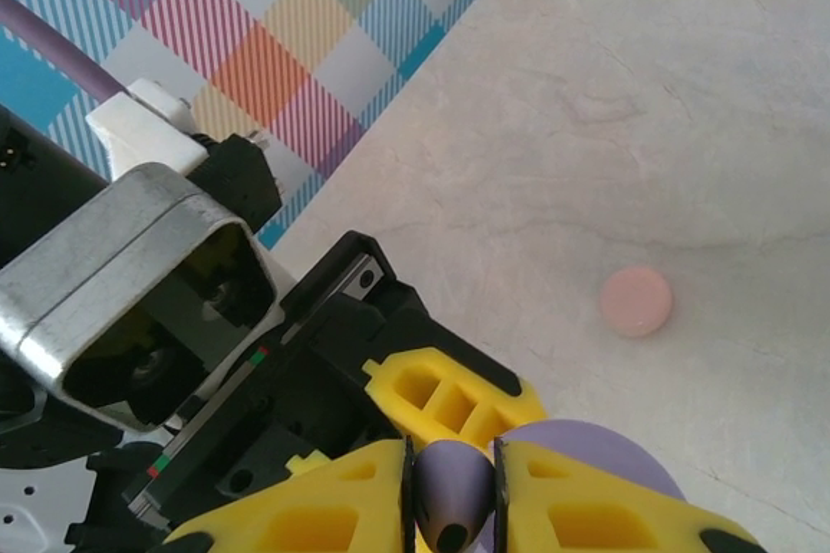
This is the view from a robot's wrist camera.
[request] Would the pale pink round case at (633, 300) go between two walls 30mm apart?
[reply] No
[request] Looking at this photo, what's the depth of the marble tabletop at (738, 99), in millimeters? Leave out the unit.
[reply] 434
